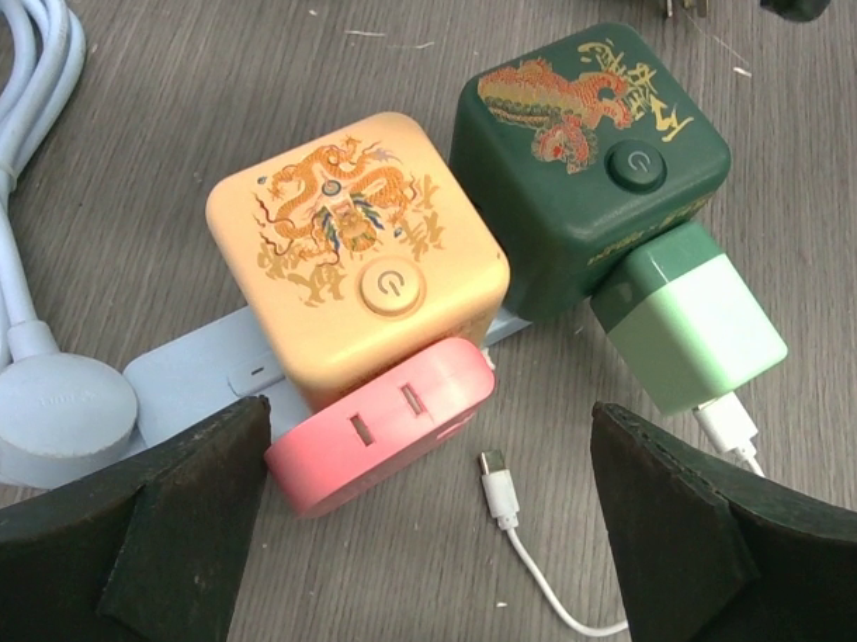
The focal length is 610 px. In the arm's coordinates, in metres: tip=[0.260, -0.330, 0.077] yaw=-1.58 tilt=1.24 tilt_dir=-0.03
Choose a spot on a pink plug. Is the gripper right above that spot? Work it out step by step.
Pink plug: pixel (387, 422)
Spot straight below the gripper: (430, 413)
Gap right in the picture ≈ -0.010 m
Gap up in the picture ≈ -0.007 m
Picture right, in the arm's axes = (cos(yaw), sin(yaw)) = (cos(-1.58), sin(-1.58)) = (-0.009, -1.000)
Picture up, in the arm's axes = (-sin(yaw), cos(yaw)) = (1.000, -0.009)
Move = gap right * picture right + gap up * picture up = -0.010 * (-0.009, -1.000) + (-0.007) * (1.000, -0.009) = (-0.007, 0.010) m
Goal = tip + move = (0.260, -0.330) + (-0.007, 0.010) = (0.253, -0.320) m
Distance to move = sqrt((-0.007)^2 + 0.010^2) = 0.012 m
Lined up (within 0.02 m)? 0.012 < 0.02, so yes
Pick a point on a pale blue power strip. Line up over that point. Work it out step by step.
Pale blue power strip: pixel (190, 372)
Spot straight below the gripper: (430, 413)
Gap right in the picture ≈ -0.071 m
Gap up in the picture ≈ 0.019 m
Picture right, in the arm's axes = (cos(yaw), sin(yaw)) = (cos(-1.58), sin(-1.58)) = (-0.009, -1.000)
Picture up, in the arm's axes = (-sin(yaw), cos(yaw)) = (1.000, -0.009)
Move = gap right * picture right + gap up * picture up = -0.071 * (-0.009, -1.000) + 0.019 * (1.000, -0.009) = (0.020, 0.071) m
Goal = tip + move = (0.260, -0.330) + (0.020, 0.071) = (0.280, -0.259) m
Distance to move = sqrt(0.020^2 + 0.071^2) = 0.074 m
Lined up already (within 0.02 m)? 0.074 >= 0.02, so no
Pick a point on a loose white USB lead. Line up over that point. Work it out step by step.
Loose white USB lead: pixel (499, 492)
Spot straight below the gripper: (430, 413)
Gap right in the picture ≈ 0.025 m
Gap up in the picture ≈ -0.012 m
Picture right, in the arm's axes = (cos(yaw), sin(yaw)) = (cos(-1.58), sin(-1.58)) = (-0.009, -1.000)
Picture up, in the arm's axes = (-sin(yaw), cos(yaw)) = (1.000, -0.009)
Move = gap right * picture right + gap up * picture up = 0.025 * (-0.009, -1.000) + (-0.012) * (1.000, -0.009) = (-0.012, -0.025) m
Goal = tip + move = (0.260, -0.330) + (-0.012, -0.025) = (0.248, -0.355) m
Distance to move = sqrt((-0.012)^2 + (-0.025)^2) = 0.028 m
Lined up already (within 0.02 m)? 0.028 >= 0.02, so no
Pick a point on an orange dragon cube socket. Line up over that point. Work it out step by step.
Orange dragon cube socket: pixel (358, 253)
Spot straight below the gripper: (430, 413)
Gap right in the picture ≈ -0.017 m
Gap up in the picture ≈ 0.030 m
Picture right, in the arm's axes = (cos(yaw), sin(yaw)) = (cos(-1.58), sin(-1.58)) = (-0.009, -1.000)
Picture up, in the arm's axes = (-sin(yaw), cos(yaw)) = (1.000, -0.009)
Move = gap right * picture right + gap up * picture up = -0.017 * (-0.009, -1.000) + 0.030 * (1.000, -0.009) = (0.030, 0.017) m
Goal = tip + move = (0.260, -0.330) + (0.030, 0.017) = (0.290, -0.313) m
Distance to move = sqrt(0.030^2 + 0.017^2) = 0.034 m
Lined up already (within 0.02 m)? 0.034 >= 0.02, so no
